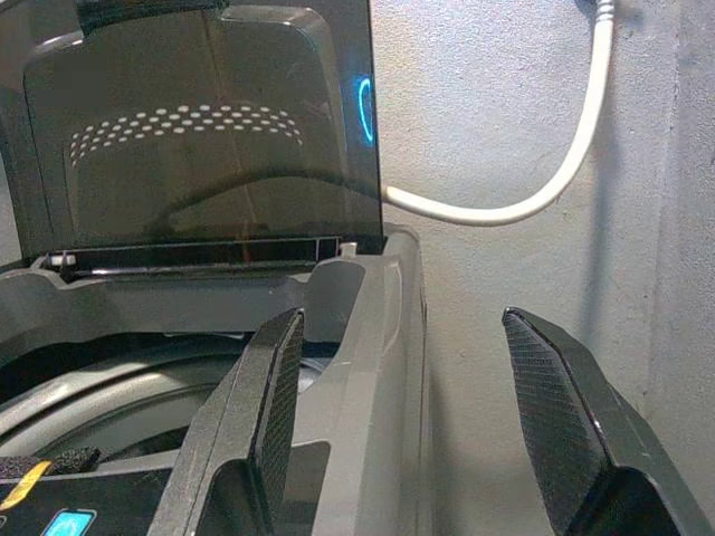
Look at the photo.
the spot at pixel (74, 471) z distance from camera ... 19.7cm
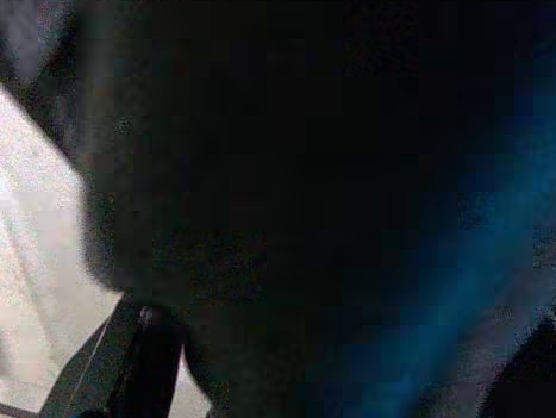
the spot at pixel (544, 376) z distance from camera ... 7.2cm
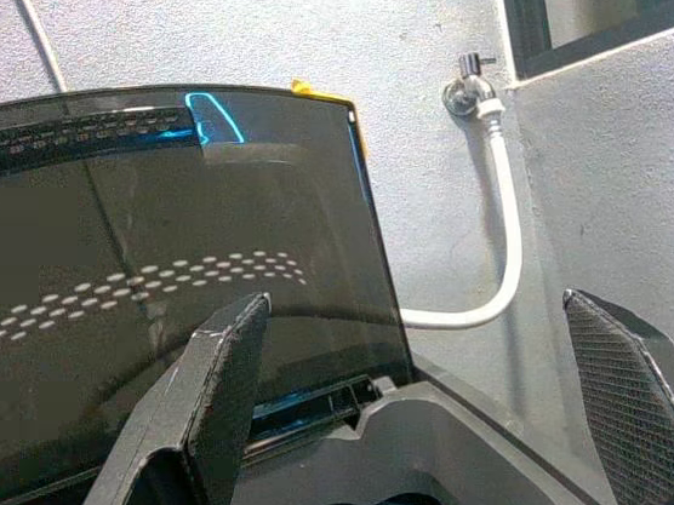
the spot at pixel (84, 76) z distance from camera ... 52.2cm
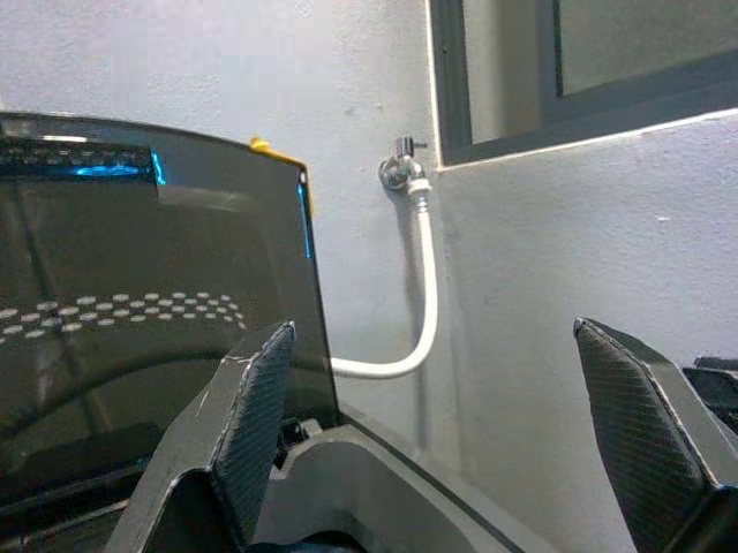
the spot at pixel (701, 331) z distance from camera ... 51.3cm
